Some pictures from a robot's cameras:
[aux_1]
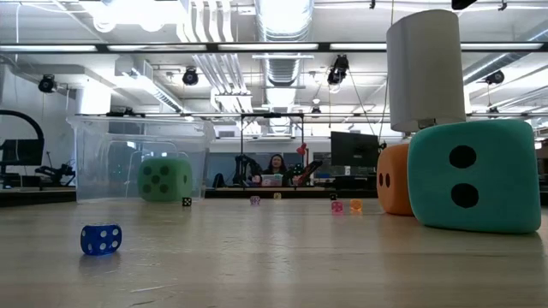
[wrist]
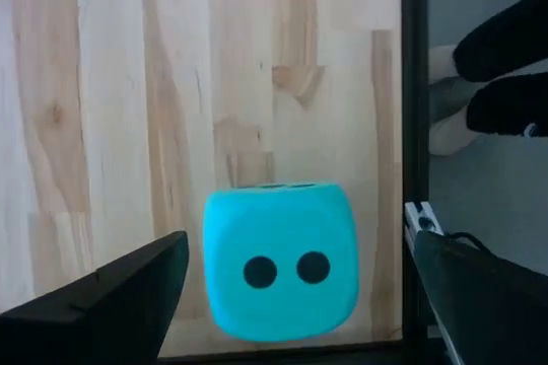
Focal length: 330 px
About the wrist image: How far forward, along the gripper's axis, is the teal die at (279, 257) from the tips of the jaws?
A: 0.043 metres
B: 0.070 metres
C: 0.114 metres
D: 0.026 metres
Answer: A
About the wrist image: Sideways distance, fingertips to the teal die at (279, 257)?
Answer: 0.008 metres left
